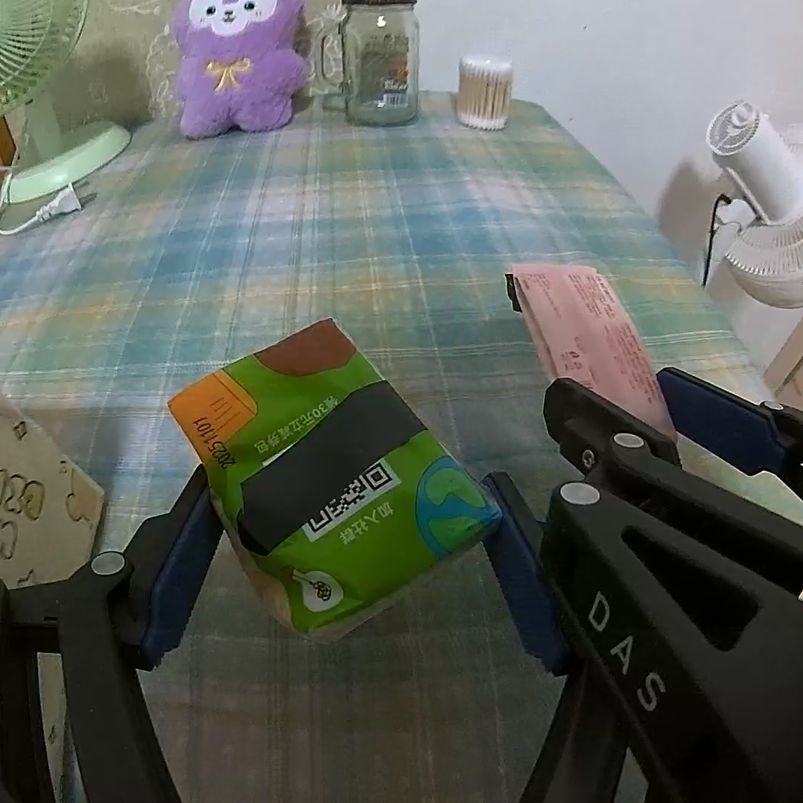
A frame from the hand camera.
- Compared with the left side of the image, does the right side show more or less of the pink pack @ (593, 340)?
- More
- To make the green tissue pack @ (338, 475) bump the pink pack @ (593, 340) by a sideways shove, should the shove go rightward or leftward, as the camera sees it?
- Rightward
- Which direction, left or right, would you tug the purple plush toy to get it farther from the middle of the image?
- Left
- If an editor dragged the two together until they overlapped, respecting occlusion by depth, which of the purple plush toy or the pink pack @ (593, 340) would get covered?
- The purple plush toy
- When rendering a z-buffer whose values increase with distance from the camera, which has the larger value, the purple plush toy or the green tissue pack @ (338, 475)?
- The purple plush toy
